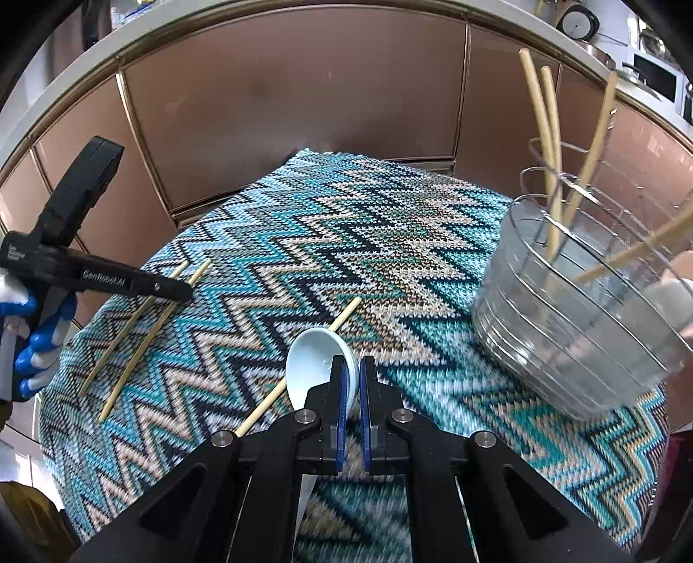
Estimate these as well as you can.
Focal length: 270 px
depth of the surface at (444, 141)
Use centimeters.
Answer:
44.0
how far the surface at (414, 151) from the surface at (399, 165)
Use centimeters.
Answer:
15.0
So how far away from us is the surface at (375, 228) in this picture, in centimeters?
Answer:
25.6
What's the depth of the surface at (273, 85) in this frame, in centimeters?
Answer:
29.5
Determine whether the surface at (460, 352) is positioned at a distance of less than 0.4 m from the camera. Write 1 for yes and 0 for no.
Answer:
1
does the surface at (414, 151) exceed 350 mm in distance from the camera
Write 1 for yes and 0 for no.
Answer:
1
